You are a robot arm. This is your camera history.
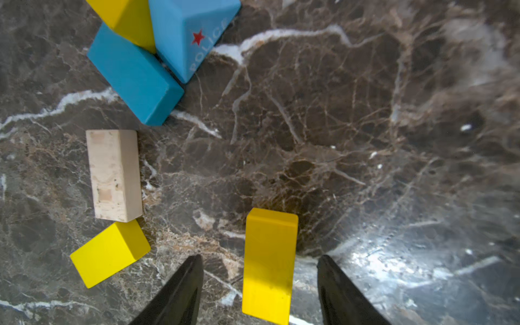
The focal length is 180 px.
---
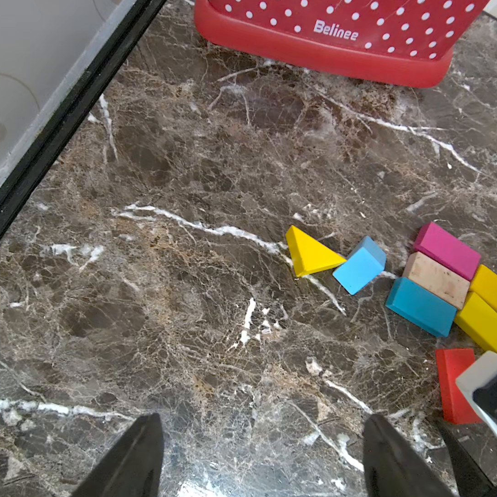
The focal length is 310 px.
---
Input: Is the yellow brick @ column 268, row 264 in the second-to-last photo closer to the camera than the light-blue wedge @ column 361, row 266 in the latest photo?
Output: yes
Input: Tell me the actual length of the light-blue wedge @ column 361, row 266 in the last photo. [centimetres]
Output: approximately 4.9 centimetres
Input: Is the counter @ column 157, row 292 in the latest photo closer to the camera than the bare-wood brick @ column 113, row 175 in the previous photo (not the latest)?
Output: no
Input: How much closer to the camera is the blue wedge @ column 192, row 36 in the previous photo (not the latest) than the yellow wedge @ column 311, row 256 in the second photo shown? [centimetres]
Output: 17.7 centimetres
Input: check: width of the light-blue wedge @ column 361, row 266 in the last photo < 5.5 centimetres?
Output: yes
